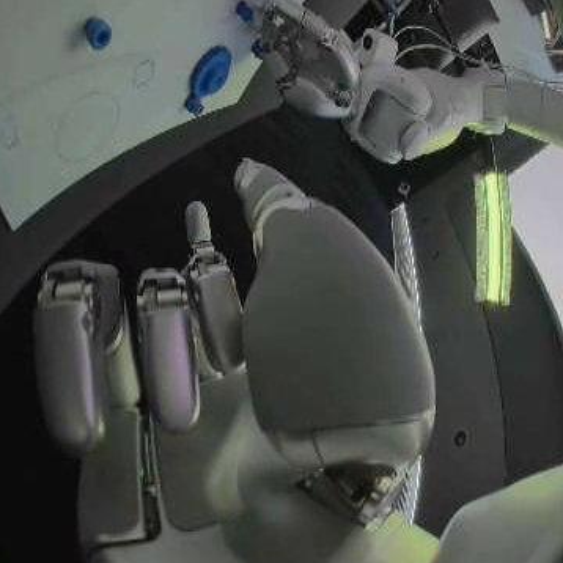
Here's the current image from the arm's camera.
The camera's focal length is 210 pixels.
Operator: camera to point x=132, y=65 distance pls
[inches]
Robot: 4.1 in.
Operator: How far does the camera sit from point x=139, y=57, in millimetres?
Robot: 102 mm.
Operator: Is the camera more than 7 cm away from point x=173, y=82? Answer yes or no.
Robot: Yes.
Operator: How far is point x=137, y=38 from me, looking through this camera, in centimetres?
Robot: 8.7 cm.
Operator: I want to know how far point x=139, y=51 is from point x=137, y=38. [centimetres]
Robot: 1.1 cm.
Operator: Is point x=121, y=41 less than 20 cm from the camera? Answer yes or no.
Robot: Yes.
